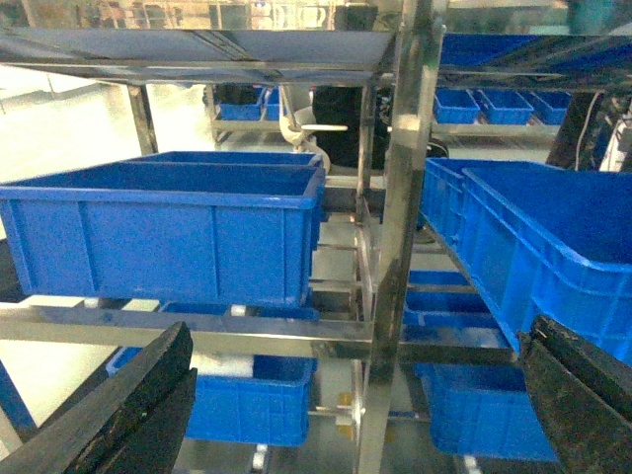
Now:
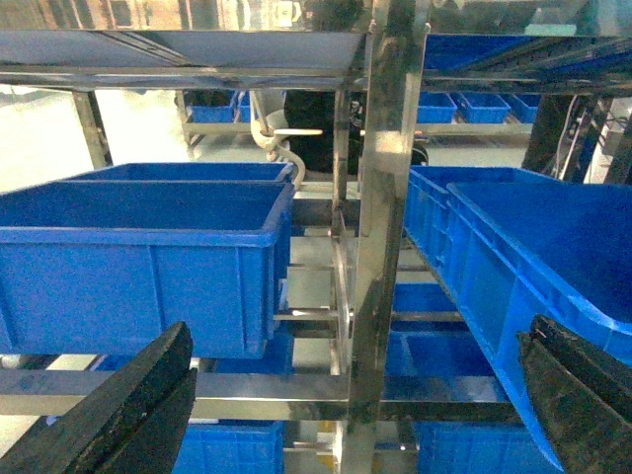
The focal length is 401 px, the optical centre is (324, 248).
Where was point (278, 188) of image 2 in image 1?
[311, 171]
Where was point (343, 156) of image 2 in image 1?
[368, 151]
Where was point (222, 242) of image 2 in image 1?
[271, 204]
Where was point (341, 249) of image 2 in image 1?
[364, 233]
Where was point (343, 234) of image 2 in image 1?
[366, 220]
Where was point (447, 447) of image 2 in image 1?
[458, 408]
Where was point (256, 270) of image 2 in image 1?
[297, 229]
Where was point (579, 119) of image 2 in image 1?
[596, 117]
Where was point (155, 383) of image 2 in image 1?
on the gripper
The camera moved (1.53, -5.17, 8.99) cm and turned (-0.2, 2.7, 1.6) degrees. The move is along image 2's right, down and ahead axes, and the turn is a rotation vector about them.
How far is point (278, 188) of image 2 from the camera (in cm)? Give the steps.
In image 1: (311, 171)
Lens distortion: small
Corrected for the turn = (311, 171) rotated by (0.2, -2.7, -1.6) degrees = (290, 170)
Shift in y = 170 − 188 = -18 px
Pixels from centre = 170 − 248 = -78 px
Depth = (focal length × move down − pixels from centre × move ahead) / shift = (401 × (-5.17) − (-78) × 8.99) / (-18) = (-2073.17 − (-701.22)) / (-18) = -1371.95 / (-18) = 76.2 cm
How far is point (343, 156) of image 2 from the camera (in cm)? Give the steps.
In image 1: (368, 151)
Lens distortion: small
Corrected for the turn = (368, 151) rotated by (0.2, -2.7, -1.6) degrees = (346, 149)
Shift in y = 149 − 156 = -7 px, too small to triangulate
Estimated depth ≈ 108.1 cm
